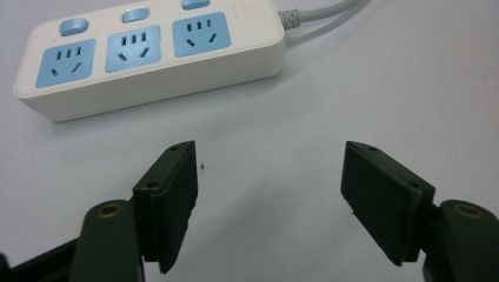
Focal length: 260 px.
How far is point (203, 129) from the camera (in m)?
0.165
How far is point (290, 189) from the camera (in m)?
0.143
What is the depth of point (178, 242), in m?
0.078
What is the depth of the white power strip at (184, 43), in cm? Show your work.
True size ≈ 16.4 cm
Opposite edges: (16, 79), (280, 23)
Size in the image = √((280 − 16)² + (79 − 23)²) = 270 px
Depth = focal length × true size ÷ size in the image = 260 × 16.4 ÷ 270 = 15.8 cm
